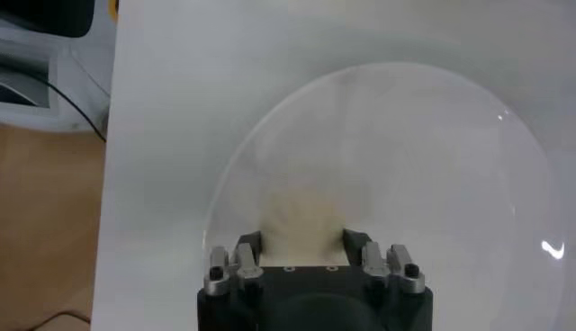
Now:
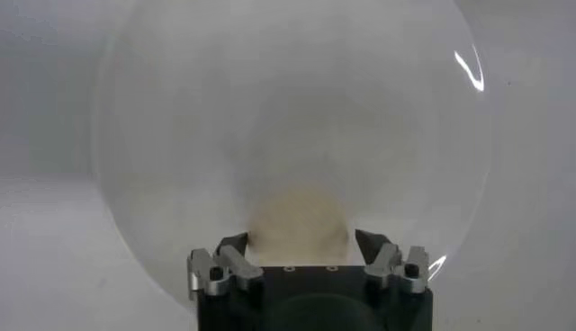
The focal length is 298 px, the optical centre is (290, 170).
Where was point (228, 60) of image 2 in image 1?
[313, 181]
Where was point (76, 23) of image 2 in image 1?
[191, 153]
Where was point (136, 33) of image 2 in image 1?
[242, 168]
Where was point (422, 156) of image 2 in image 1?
[490, 262]
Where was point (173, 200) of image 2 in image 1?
hidden
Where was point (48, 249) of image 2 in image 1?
out of view
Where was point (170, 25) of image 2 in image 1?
[269, 158]
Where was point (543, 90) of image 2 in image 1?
out of view
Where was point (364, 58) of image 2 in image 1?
[435, 173]
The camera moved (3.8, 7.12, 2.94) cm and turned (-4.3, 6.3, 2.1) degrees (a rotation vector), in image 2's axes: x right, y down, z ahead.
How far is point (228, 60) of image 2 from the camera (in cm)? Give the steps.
Same point in image 1: (313, 181)
Lens distortion: small
Corrected for the turn = (313, 181) rotated by (4.3, -6.3, -2.1) degrees = (280, 158)
Disparity in y = 158 − 60 = 98 px
Pixels from centre = 158 − 170 = -12 px
Depth = (focal length × move down − pixels from centre × move ahead) / disparity = (298 × 7.12 − (-12) × 2.94) / 98 = (2121.76 − (-35.28)) / 98 = 2157.04 / 98 = 22.0 cm
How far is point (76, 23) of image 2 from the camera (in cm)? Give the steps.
Same point in image 1: (191, 153)
Lens distortion: small
Corrected for the turn = (191, 153) rotated by (4.3, -6.3, -2.1) degrees = (151, 134)
Disparity in y = 134 − 23 = 111 px
Pixels from centre = 134 − 170 = -36 px
Depth = (focal length × move down − pixels from centre × move ahead) / disparity = (298 × 7.12 − (-36) × 2.94) / 111 = (2121.76 − (-105.84)) / 111 = 2227.6 / 111 = 20.1 cm
